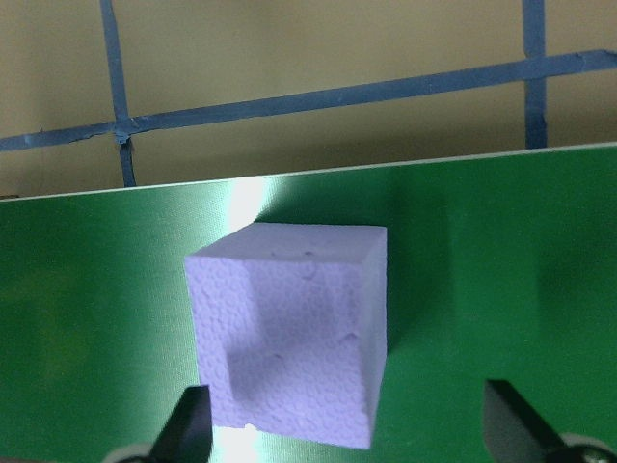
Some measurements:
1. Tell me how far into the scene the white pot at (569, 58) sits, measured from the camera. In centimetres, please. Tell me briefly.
I'd need a view that shows the white pot, and this one doesn't.
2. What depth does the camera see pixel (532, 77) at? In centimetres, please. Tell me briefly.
The camera is 22.0 cm from pixel (532, 77).
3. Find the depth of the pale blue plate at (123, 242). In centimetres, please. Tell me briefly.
There isn't a pale blue plate in this view.
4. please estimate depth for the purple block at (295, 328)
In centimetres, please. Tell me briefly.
The camera is 14.5 cm from the purple block at (295, 328).
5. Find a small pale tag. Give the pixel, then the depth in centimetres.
The camera can't see the small pale tag from here.
